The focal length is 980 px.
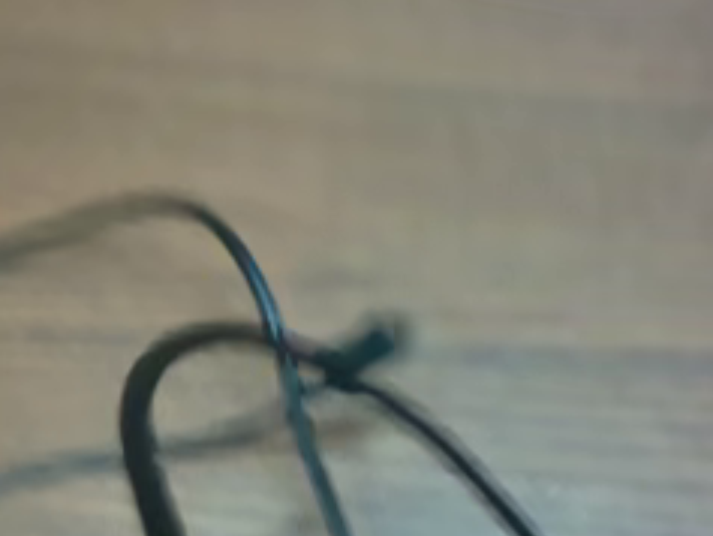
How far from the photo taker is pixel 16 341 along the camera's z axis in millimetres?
322

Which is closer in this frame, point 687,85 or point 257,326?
point 257,326

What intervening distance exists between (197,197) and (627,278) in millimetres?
151

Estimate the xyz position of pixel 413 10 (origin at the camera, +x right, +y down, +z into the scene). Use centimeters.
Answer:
(2.1, -10.5, 41.7)

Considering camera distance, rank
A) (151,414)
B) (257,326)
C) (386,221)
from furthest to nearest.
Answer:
(386,221) → (257,326) → (151,414)

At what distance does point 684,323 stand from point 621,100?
97 mm

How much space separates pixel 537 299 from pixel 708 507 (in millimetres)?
83

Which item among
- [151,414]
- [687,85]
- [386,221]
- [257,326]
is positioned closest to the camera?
[151,414]

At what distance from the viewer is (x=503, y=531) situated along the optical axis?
0.29m

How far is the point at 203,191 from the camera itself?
36.1cm

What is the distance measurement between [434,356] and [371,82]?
12.3 centimetres

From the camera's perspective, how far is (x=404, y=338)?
0.33 m

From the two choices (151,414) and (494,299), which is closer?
(151,414)

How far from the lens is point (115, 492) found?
29.3 centimetres

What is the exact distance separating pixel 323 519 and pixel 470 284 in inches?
3.84

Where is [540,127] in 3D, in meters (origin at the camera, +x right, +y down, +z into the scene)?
(0.066, -0.051, 0.382)

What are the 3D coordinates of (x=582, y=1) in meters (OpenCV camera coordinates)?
(0.088, -0.106, 0.421)

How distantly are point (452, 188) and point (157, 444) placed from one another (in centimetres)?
14.2

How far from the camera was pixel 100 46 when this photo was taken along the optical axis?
1.320 ft

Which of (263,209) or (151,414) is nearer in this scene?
(151,414)

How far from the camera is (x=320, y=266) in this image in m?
0.34

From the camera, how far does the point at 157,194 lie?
360mm

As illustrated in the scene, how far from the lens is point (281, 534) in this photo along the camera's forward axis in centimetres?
28.8
